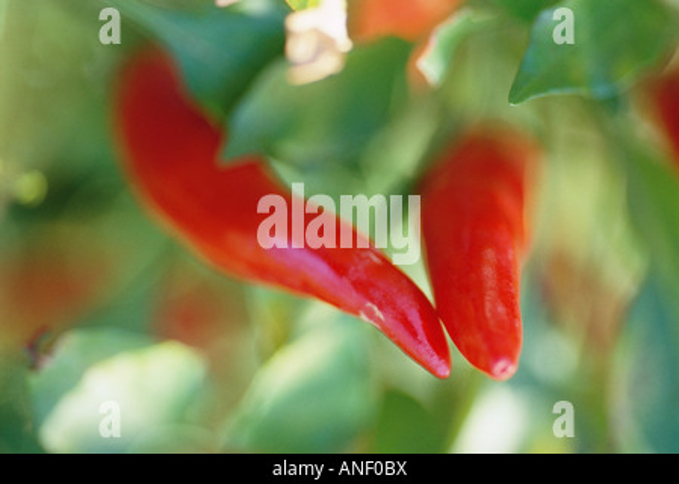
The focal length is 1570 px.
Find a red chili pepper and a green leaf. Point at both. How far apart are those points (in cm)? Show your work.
Red chili pepper: at (236, 221), depth ≈ 25.4 cm
Green leaf: at (321, 109), depth ≈ 24.6 cm
Offset in the image plane ≈ 2.2 cm
Depth offset = 25.4 - 24.6 = 0.8 cm
Distance = √(offset in the image plane² + depth offset²) = √(2.2² + 0.8²) = 2.3 cm
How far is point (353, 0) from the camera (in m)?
0.254
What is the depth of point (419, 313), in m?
0.221
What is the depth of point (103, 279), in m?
0.287
